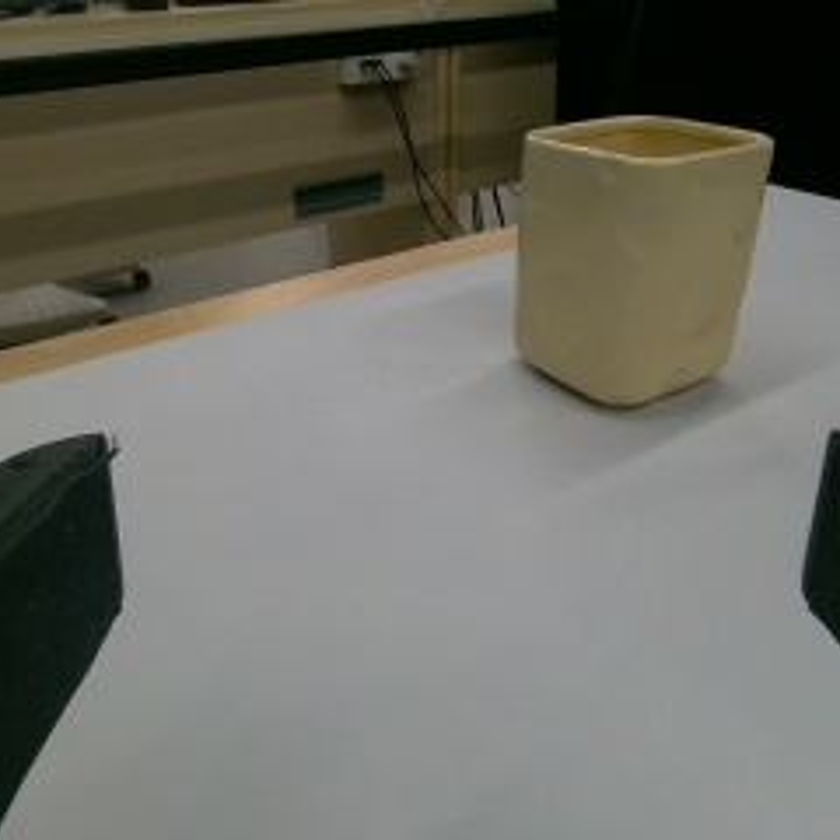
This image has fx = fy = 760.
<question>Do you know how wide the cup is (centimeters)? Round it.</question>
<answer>roughly 10 cm</answer>
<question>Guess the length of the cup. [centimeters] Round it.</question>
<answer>roughly 14 cm</answer>
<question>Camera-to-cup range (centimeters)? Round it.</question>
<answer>roughly 30 cm</answer>
